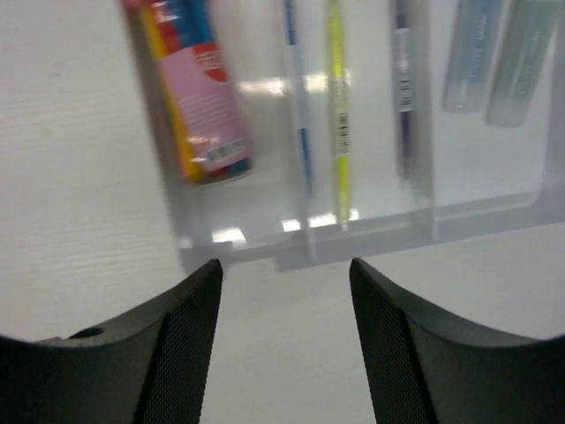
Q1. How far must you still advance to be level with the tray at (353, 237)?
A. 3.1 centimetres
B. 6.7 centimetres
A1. B. 6.7 centimetres

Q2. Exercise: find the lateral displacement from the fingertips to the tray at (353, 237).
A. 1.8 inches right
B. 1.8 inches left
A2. A. 1.8 inches right

